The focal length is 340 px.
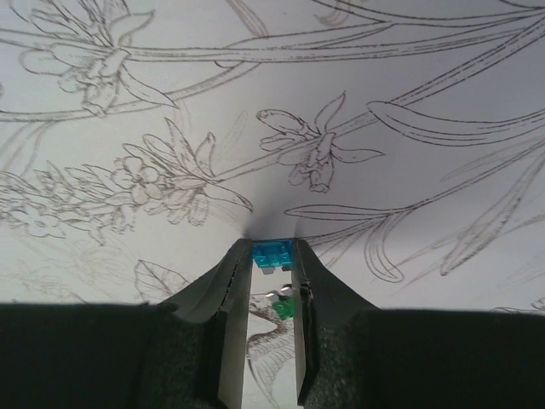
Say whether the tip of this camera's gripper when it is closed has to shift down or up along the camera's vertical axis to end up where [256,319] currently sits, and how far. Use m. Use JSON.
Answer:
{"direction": "down", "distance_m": 0.045}

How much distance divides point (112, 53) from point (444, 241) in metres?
0.15

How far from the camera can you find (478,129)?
11.4 cm

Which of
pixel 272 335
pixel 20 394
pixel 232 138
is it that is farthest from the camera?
pixel 272 335

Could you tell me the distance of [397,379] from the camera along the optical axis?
31 mm

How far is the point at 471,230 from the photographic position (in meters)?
0.14

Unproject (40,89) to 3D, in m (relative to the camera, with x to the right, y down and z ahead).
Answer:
(-0.079, -0.039, 0.111)

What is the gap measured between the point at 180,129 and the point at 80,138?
38 millimetres

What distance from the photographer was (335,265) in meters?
0.16

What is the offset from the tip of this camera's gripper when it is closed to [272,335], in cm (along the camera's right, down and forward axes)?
(0.4, 5.8, 4.7)

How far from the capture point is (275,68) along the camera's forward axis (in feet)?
0.34

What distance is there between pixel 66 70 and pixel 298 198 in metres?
0.09

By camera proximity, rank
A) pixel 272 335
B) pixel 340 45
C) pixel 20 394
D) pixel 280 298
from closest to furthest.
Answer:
pixel 20 394
pixel 340 45
pixel 280 298
pixel 272 335

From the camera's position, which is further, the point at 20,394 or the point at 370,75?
the point at 370,75

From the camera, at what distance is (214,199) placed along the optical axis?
0.14 m

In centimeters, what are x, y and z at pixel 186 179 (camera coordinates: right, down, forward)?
(-3.5, -1.1, 13.1)

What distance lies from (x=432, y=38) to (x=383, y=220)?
0.07 m

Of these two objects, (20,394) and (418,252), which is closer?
(20,394)

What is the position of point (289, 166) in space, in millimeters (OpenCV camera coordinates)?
(5, -15, 126)

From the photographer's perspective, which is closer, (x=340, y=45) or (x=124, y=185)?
(x=340, y=45)

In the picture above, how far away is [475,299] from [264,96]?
0.15 meters

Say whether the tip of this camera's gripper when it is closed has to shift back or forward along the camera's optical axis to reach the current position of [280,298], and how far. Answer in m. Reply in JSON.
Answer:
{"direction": "forward", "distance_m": 0.026}

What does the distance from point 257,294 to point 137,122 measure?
4.01 inches

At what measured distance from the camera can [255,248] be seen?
5.85 inches

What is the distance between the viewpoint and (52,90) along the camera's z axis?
111 mm

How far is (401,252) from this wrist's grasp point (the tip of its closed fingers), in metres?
0.06

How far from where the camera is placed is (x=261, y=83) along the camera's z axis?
10.8 centimetres
